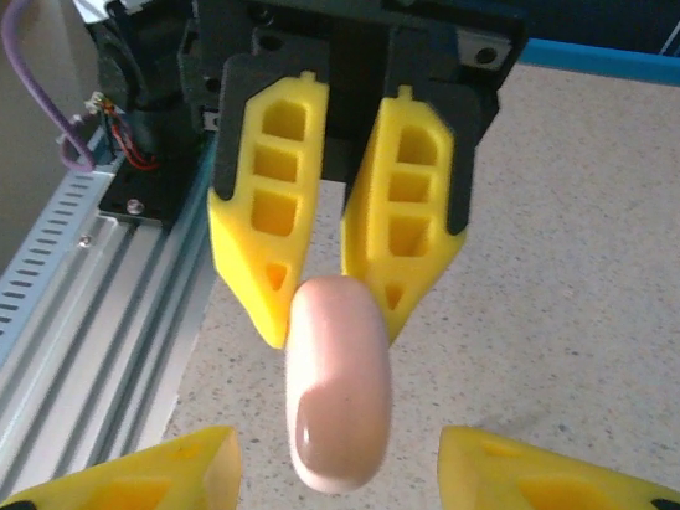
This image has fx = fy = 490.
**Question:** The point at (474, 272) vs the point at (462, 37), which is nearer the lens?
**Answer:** the point at (462, 37)

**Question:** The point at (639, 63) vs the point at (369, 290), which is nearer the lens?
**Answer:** the point at (369, 290)

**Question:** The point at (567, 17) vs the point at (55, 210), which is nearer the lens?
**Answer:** the point at (55, 210)

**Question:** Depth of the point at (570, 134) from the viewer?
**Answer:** roughly 0.545 m

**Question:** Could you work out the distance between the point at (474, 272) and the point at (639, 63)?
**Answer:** roughly 0.451 m

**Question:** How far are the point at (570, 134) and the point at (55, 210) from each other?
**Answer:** roughly 0.533 m

